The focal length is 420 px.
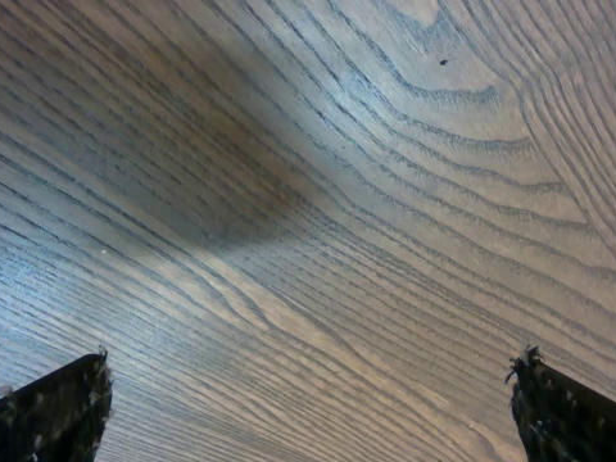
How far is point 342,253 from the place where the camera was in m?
0.18

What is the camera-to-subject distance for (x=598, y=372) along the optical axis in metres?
0.26

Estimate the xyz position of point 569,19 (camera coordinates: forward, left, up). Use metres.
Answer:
(0.155, -0.099, 0.080)

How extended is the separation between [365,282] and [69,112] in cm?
13.1

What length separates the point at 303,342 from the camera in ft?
0.64

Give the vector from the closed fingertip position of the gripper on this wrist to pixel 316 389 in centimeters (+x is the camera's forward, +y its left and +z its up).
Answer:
(11.5, -0.4, -4.6)

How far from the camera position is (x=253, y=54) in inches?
5.44

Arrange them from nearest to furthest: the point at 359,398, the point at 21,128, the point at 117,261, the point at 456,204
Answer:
the point at 21,128
the point at 117,261
the point at 456,204
the point at 359,398

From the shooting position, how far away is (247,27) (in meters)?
0.13

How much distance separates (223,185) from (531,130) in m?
0.13

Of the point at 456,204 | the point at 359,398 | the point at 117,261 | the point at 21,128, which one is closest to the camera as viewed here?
the point at 21,128

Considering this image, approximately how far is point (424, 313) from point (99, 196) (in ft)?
0.50

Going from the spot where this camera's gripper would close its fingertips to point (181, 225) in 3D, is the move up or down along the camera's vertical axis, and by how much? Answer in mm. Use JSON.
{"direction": "up", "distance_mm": 36}

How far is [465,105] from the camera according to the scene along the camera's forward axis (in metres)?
0.16

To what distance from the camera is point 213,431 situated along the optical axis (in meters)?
0.21

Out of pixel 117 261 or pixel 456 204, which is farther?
pixel 456 204

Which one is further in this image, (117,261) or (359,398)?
(359,398)

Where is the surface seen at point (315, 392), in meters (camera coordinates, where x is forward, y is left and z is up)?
(0.211, -0.004, -0.082)

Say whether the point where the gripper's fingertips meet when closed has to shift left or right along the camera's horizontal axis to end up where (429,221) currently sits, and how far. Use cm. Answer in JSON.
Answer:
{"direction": "right", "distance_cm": 5.2}

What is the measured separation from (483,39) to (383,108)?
0.04 m

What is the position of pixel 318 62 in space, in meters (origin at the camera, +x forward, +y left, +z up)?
(0.143, -0.004, 0.058)

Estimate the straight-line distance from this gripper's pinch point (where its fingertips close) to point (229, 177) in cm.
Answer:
8.5

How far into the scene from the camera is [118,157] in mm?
143

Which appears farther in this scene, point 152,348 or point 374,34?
point 152,348

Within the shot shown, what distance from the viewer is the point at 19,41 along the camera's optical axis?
0.12 metres

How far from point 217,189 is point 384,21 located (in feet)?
0.27

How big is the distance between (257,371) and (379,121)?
126 mm
